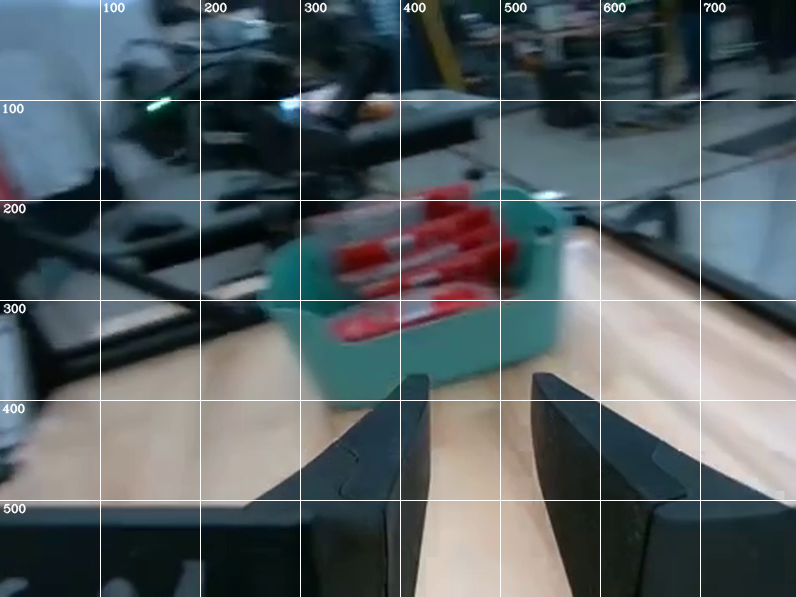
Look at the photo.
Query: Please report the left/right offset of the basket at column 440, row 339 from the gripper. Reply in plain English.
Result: About 0.007 meters to the left.
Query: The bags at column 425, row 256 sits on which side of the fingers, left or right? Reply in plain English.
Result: Left, no doubt.
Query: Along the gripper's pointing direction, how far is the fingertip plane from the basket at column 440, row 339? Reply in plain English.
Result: Estimated 0.327 meters.
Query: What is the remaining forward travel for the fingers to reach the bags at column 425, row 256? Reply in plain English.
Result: 0.415 meters along the approach axis.
